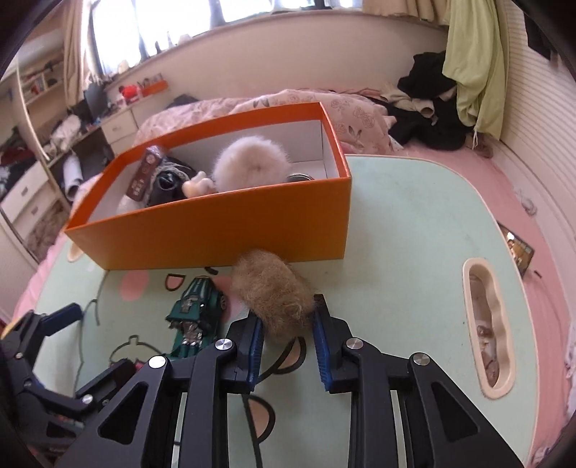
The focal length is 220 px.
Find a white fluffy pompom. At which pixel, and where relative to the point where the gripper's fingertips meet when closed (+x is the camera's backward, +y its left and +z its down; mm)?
[248,165], offset (-8, 26, -89)

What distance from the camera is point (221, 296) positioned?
13.3 cm

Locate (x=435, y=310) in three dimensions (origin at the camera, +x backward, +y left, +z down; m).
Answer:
(-0.113, -0.093, 0.040)

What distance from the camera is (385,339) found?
11.0 centimetres

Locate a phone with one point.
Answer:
(518, 251)

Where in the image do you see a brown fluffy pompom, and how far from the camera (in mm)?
(274, 299), 100 mm

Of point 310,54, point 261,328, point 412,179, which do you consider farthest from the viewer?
point 310,54

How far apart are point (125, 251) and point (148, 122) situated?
103.3 centimetres

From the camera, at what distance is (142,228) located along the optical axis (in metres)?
0.118

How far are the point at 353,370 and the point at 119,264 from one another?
0.199 meters

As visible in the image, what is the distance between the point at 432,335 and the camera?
0.104 m

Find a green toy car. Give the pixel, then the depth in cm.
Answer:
[194,310], 11.1 cm

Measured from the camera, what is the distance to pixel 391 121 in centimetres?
65.8

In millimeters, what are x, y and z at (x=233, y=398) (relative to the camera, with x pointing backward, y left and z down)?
(-100, 30, 85)

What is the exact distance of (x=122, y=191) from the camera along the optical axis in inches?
8.00

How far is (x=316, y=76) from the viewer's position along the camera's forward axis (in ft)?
3.246

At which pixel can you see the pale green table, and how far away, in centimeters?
[407,230], 15.4 centimeters

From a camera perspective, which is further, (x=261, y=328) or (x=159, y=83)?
(x=159, y=83)

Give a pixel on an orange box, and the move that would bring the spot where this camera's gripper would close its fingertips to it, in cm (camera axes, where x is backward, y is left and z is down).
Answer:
(223, 230), offset (0.7, 3.7, -4.5)

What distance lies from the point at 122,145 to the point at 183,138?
57.16 inches

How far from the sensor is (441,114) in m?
0.699

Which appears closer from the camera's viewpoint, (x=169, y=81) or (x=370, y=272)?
(x=370, y=272)

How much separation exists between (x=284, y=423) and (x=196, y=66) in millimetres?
1630
